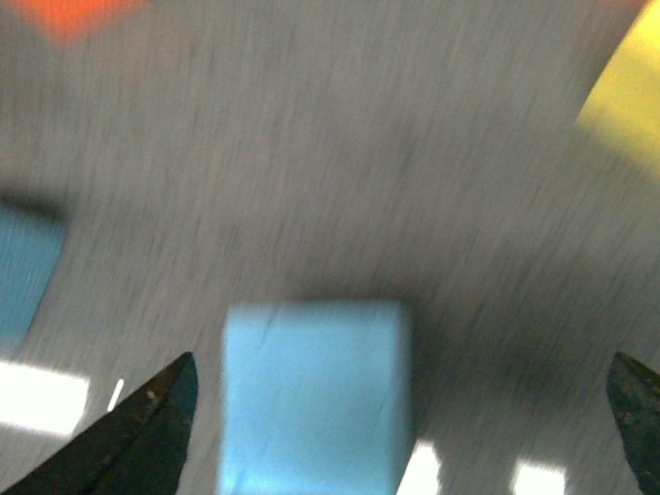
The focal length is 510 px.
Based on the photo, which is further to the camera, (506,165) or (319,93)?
(319,93)

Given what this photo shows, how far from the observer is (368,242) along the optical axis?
0.726 ft

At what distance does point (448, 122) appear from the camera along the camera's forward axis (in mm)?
223

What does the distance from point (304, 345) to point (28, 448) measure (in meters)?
0.167

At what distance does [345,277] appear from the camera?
0.221 metres

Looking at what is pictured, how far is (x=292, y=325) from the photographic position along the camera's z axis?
15.8 cm

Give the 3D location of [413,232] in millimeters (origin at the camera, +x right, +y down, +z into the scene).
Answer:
(36, -7, 218)

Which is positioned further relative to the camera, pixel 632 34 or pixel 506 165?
pixel 506 165

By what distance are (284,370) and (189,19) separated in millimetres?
193

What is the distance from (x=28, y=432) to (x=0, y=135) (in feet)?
0.497

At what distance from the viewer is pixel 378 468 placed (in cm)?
14.5

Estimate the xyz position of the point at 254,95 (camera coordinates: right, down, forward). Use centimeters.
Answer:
(-3.6, -7.2, 24.5)

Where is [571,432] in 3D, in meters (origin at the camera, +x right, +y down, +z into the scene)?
(0.093, 0.071, 0.191)

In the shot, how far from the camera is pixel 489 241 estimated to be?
0.210 metres

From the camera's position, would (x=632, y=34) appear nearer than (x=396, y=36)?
Yes

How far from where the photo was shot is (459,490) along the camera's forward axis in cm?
19.6

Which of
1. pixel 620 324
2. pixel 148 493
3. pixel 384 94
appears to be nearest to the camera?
pixel 148 493

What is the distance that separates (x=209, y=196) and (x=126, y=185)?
44 mm

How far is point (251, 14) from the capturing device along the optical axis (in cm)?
25.3

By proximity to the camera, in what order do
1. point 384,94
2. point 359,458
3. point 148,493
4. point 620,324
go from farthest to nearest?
point 384,94
point 620,324
point 359,458
point 148,493

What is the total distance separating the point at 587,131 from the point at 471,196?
0.054 meters

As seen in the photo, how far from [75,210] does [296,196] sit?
11.3 centimetres

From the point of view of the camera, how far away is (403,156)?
224 millimetres
